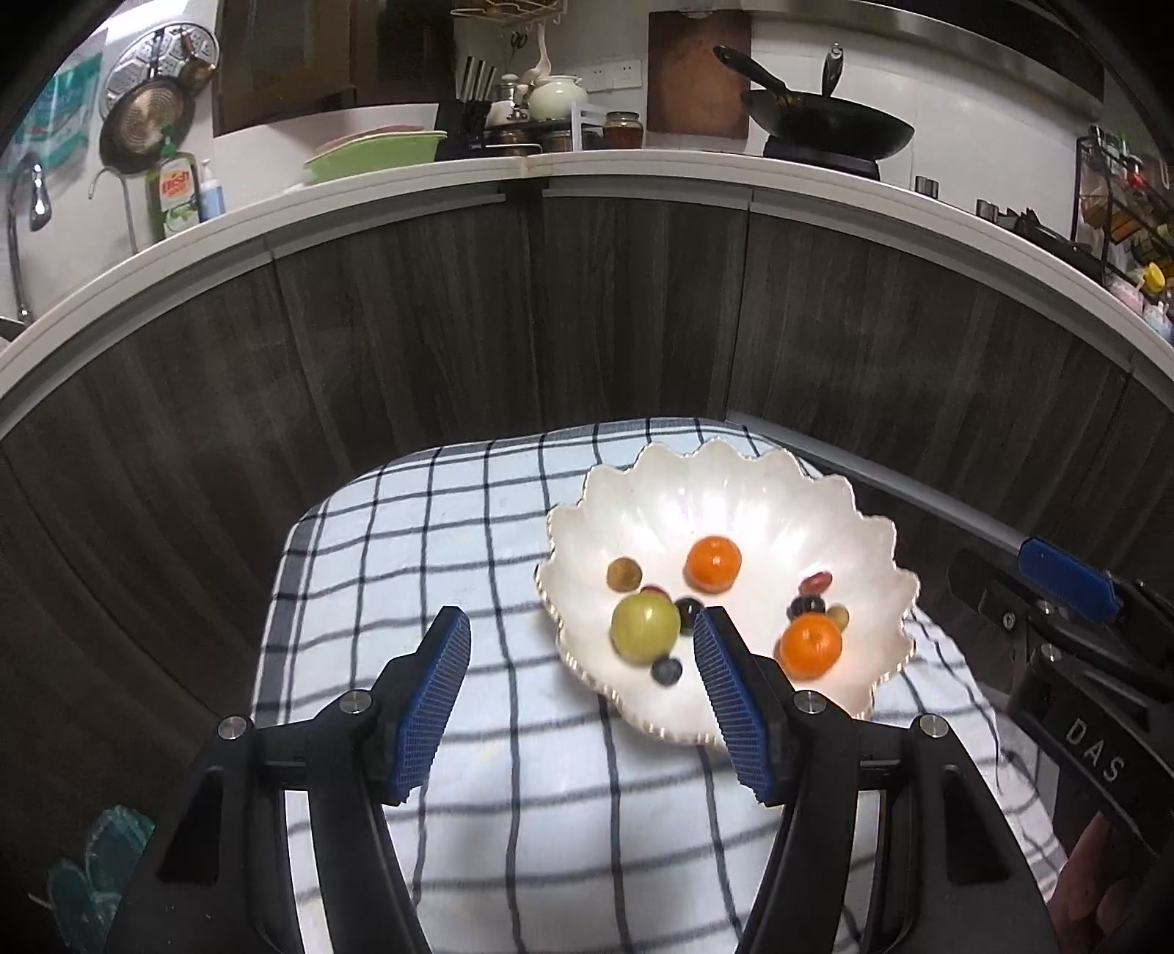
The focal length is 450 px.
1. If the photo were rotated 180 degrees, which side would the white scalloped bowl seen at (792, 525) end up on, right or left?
left
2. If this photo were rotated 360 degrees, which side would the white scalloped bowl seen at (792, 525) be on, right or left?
right
